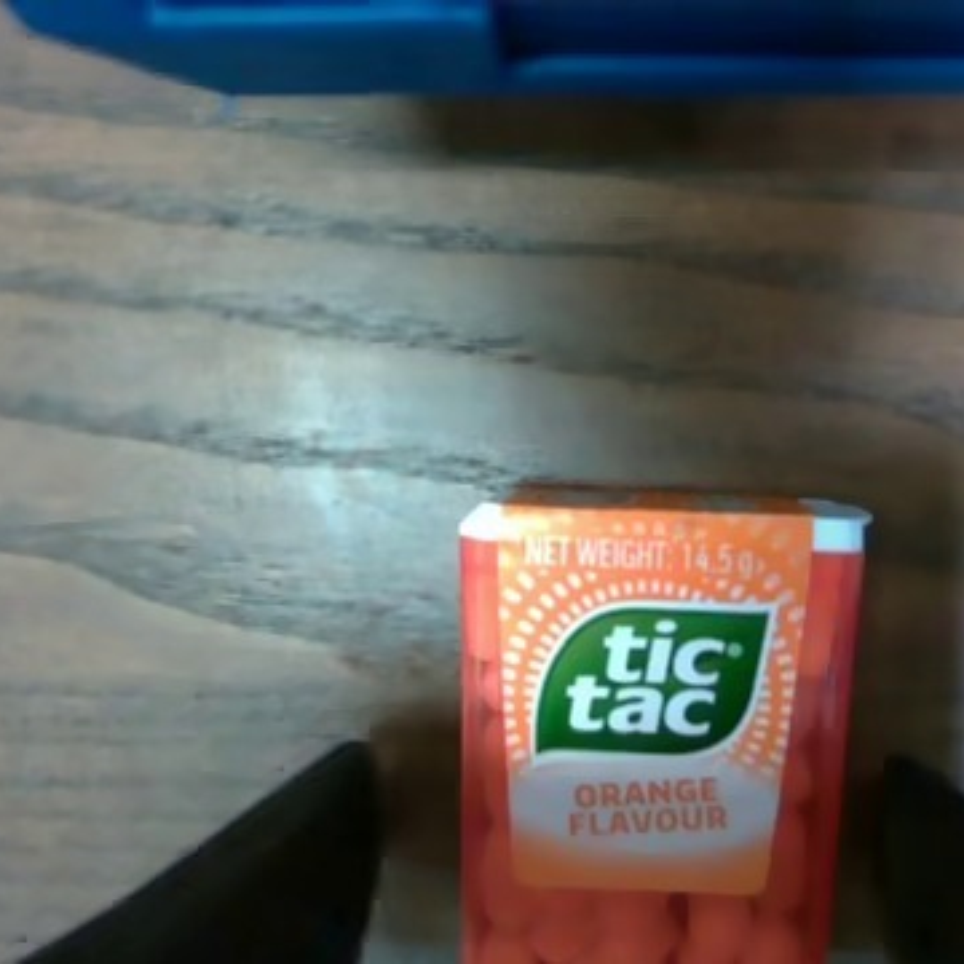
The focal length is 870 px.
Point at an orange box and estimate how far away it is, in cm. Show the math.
Position in the image: (660, 603)
Edge pixels: (464, 725), (844, 725)
Size in the image = 844 - 464 = 380 px
Real size: about 3.7 cm
Distance from the camera = focal length * real size / size in the image = 870 * 3.7 / 380 = 8.5 cm
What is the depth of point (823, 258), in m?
0.094
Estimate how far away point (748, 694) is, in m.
0.082
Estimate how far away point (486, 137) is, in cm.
9.4
